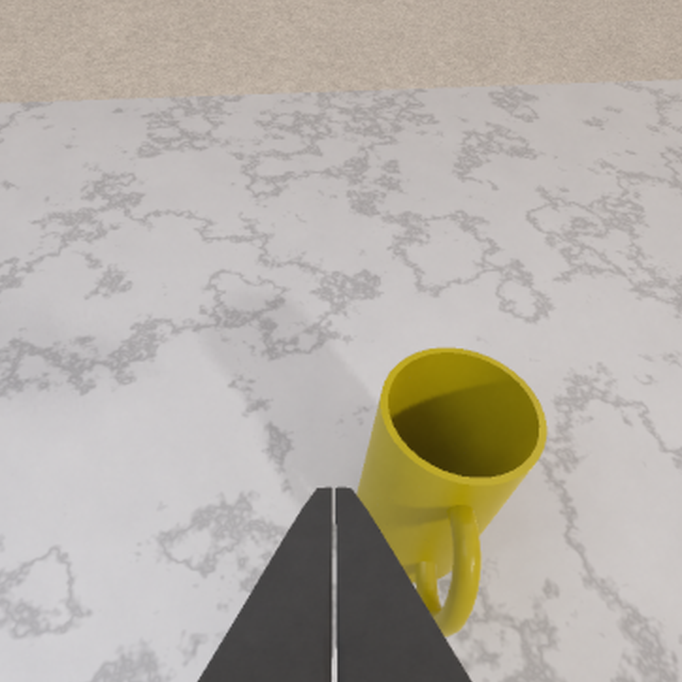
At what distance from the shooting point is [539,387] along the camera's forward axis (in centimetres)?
35.8

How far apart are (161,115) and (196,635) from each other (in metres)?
0.550

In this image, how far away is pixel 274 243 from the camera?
0.445 metres

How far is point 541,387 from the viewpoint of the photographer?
35.8 cm

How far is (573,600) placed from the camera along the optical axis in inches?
10.18

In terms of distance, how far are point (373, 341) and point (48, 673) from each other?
0.267m

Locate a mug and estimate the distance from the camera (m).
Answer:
[456,436], 0.260 m

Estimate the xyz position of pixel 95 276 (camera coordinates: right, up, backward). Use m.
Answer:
(-0.193, 0.050, -0.398)

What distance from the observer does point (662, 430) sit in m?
0.341

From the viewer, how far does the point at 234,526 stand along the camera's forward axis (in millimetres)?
270

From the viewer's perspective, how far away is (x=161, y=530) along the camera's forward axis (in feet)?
0.870

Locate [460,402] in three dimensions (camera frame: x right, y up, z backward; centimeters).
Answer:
(5.8, -3.0, -24.2)

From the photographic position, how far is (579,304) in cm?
42.4
